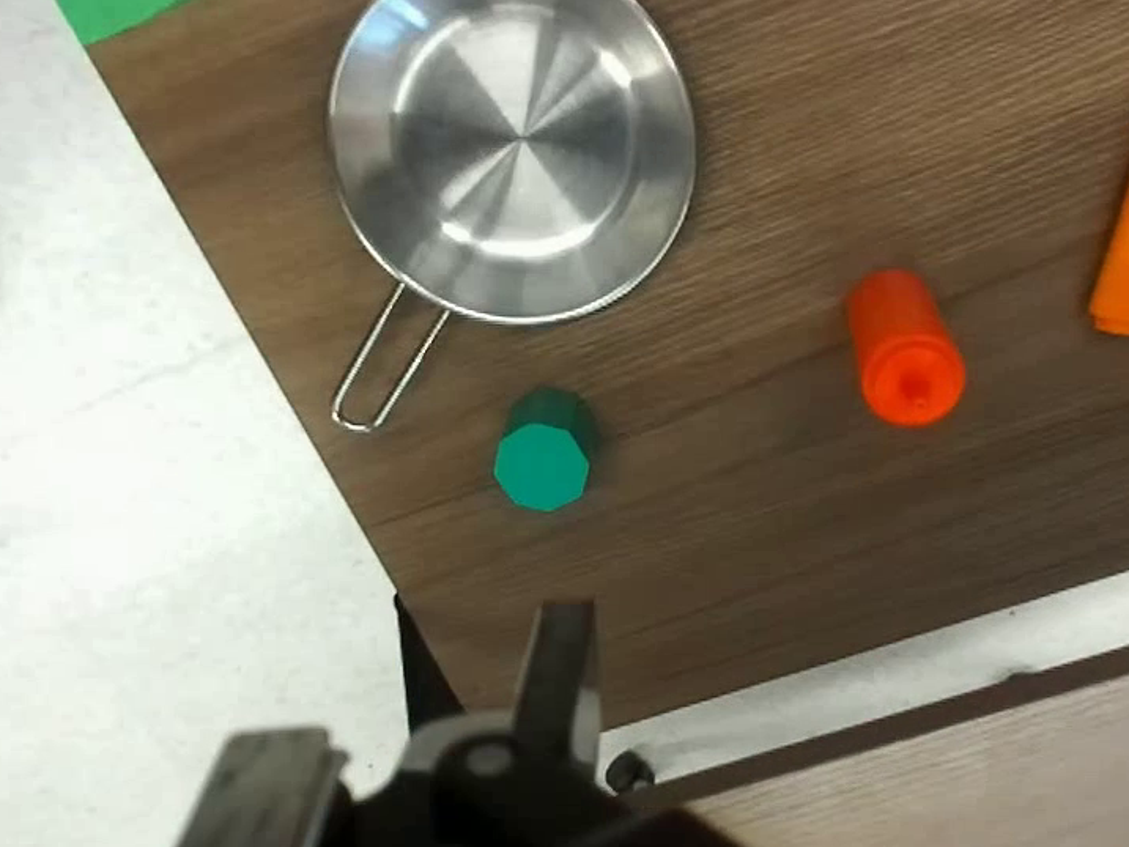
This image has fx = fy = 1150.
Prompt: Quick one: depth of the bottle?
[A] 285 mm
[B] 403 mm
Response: B

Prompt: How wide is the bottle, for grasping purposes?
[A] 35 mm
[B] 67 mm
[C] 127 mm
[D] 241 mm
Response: A

